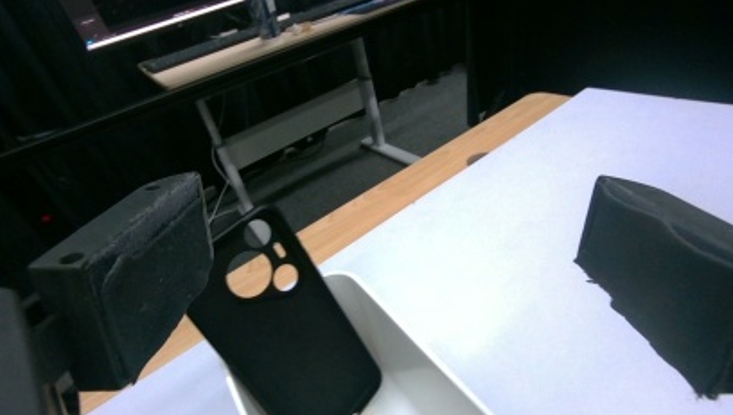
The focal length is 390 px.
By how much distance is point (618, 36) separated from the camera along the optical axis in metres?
1.15

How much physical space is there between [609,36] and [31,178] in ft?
5.71

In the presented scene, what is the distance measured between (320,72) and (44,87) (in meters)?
1.20

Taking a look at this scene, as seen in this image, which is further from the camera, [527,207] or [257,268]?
[257,268]

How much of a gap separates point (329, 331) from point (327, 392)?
4.1 centimetres

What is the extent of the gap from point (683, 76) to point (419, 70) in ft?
5.46

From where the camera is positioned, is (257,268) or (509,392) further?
(257,268)

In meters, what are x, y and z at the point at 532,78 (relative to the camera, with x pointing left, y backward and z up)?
(-0.653, -1.521, 0.509)

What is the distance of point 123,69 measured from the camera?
1.62 metres

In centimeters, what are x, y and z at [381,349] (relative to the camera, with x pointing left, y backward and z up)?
(-1.1, -28.2, -10.3)

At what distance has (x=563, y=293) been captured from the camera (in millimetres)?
331

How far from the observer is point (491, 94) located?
1552 mm

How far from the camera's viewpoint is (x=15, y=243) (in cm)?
106.8

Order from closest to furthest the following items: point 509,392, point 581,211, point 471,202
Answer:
point 509,392 → point 581,211 → point 471,202

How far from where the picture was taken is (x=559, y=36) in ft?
4.37

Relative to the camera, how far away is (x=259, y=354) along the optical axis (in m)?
0.24

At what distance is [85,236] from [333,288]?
0.22m

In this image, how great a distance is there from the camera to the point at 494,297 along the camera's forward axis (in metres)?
0.34

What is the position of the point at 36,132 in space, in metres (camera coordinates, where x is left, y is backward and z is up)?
(1.323, -1.538, 0.303)

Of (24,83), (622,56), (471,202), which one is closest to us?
(471,202)

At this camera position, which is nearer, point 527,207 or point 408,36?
point 527,207

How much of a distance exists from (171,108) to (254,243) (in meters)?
0.84

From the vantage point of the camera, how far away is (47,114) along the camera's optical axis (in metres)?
1.54
